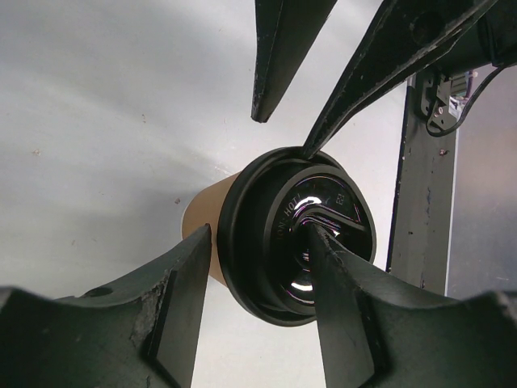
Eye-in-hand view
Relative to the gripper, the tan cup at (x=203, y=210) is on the left.
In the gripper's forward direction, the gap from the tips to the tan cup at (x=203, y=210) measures 2.9 centimeters.
